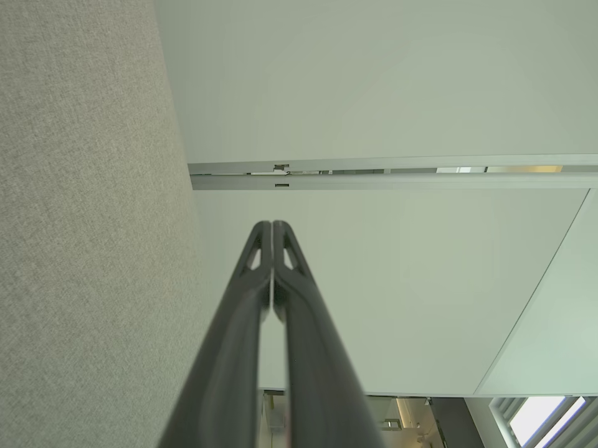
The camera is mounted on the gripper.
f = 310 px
How far off is the surface at <259, 180> from whoever took this picture?
29.8in
What is the true 3D distance from the surface at <5, 401> to the surface at <537, 240>?
43.4in
Is the separation between the surface at <537, 240> and the camera under 70in?
yes
Is the camera more than 80in away from the surface at <409, 316>?
no
